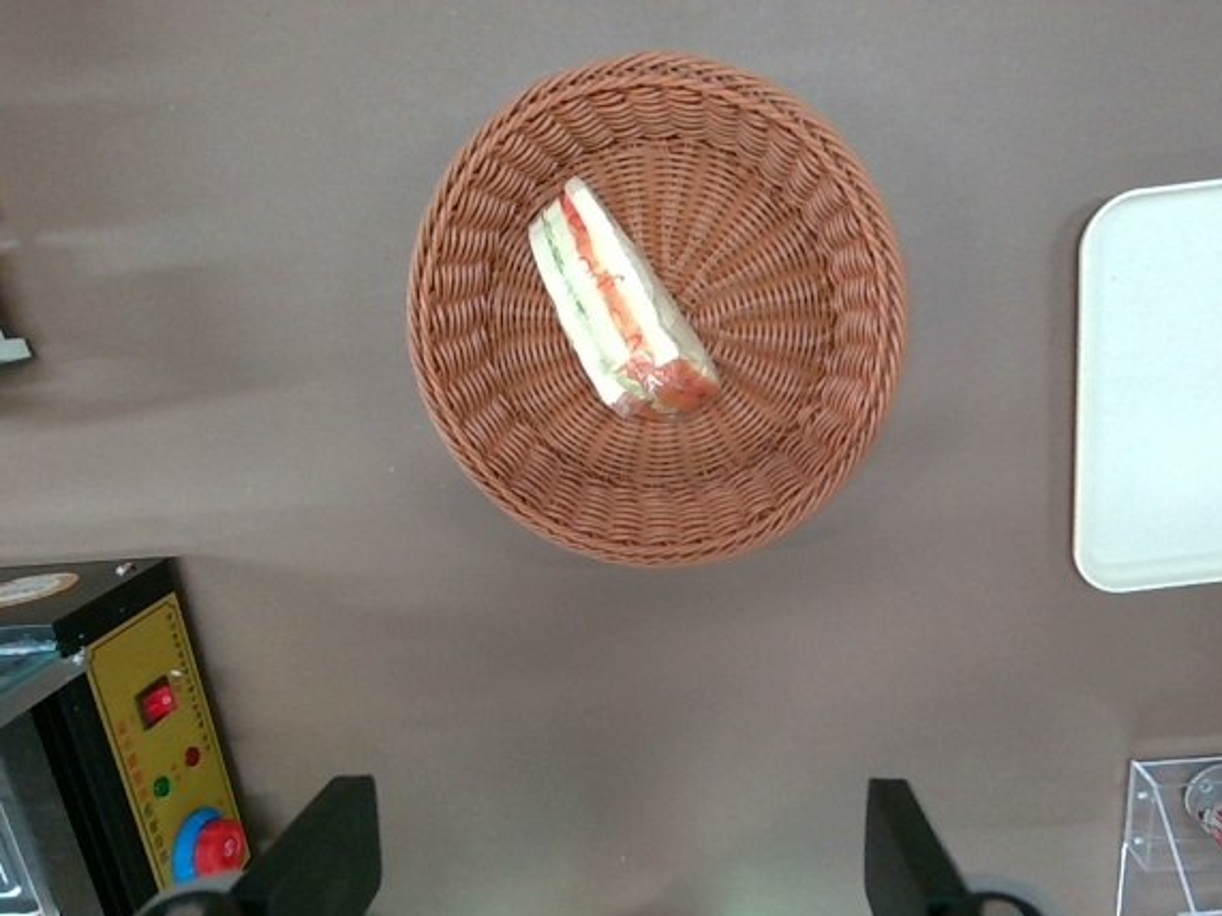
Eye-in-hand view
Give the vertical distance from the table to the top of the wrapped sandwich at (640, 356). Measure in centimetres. 13.1
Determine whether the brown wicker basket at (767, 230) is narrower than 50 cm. Yes.
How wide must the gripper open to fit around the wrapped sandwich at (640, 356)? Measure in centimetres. 5.5
